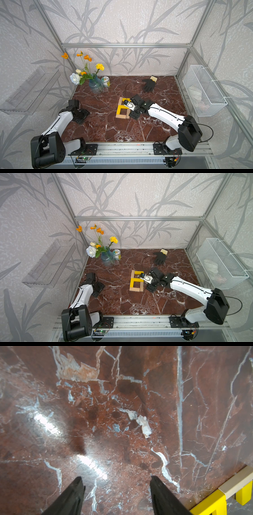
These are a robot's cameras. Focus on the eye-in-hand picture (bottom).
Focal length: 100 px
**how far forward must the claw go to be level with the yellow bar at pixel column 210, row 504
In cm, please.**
6 centimetres forward.

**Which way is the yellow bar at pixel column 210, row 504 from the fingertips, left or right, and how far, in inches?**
8 inches to the right, approximately.

